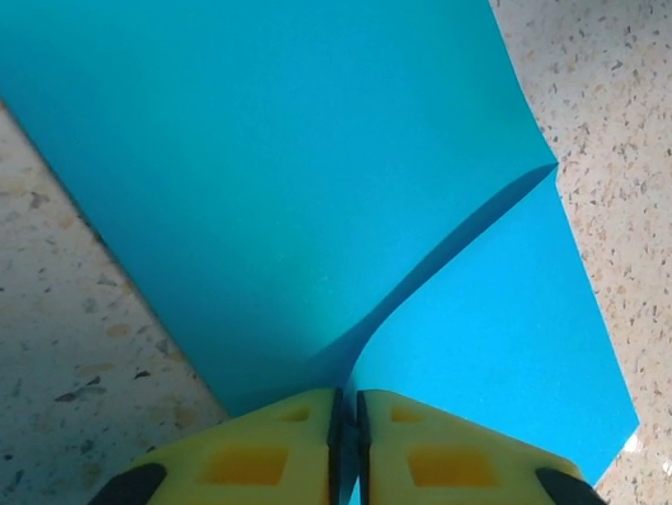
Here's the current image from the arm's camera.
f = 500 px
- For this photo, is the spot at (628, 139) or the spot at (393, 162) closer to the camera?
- The spot at (393, 162).
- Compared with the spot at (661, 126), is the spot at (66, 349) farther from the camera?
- No.
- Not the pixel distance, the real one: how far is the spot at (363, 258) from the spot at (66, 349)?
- Approx. 5.6 cm.
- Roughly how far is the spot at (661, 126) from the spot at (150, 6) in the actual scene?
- Approx. 15.1 cm.
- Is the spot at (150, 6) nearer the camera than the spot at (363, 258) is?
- Yes.
